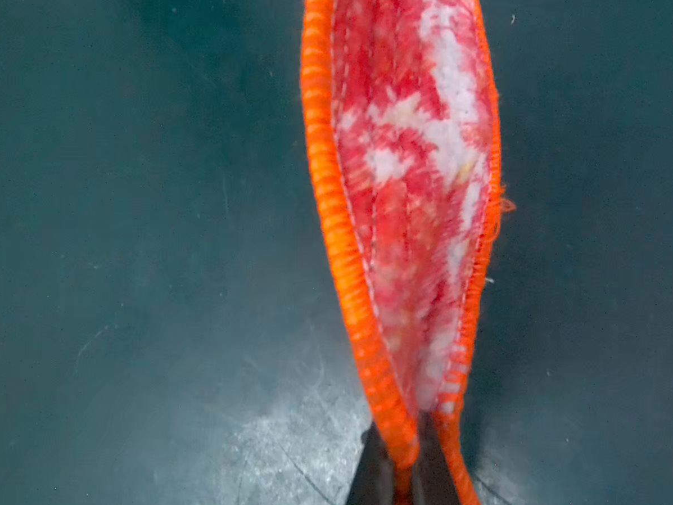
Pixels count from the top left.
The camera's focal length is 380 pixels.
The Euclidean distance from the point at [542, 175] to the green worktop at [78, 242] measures 24 cm.
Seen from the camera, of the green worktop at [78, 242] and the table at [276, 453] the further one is the green worktop.
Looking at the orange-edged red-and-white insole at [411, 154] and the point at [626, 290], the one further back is the point at [626, 290].
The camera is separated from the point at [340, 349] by 18 cm.
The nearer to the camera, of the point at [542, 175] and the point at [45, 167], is the point at [542, 175].
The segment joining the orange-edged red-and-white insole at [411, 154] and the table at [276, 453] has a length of 15 cm.
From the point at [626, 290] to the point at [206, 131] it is 21 cm.
